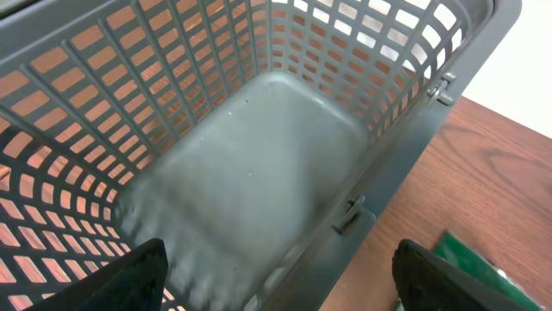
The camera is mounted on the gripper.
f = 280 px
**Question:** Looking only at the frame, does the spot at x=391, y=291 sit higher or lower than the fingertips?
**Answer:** In the frame, the spot at x=391, y=291 appears lower than the fingertips.

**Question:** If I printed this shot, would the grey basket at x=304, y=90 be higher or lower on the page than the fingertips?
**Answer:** The grey basket at x=304, y=90 is higher in the shot.

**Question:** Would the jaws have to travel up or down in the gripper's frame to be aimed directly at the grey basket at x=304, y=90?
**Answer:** It's down in the gripper's frame.

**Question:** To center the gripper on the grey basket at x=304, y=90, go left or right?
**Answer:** Right for the grey basket.

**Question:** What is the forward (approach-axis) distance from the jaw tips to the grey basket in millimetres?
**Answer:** It's 420 mm.

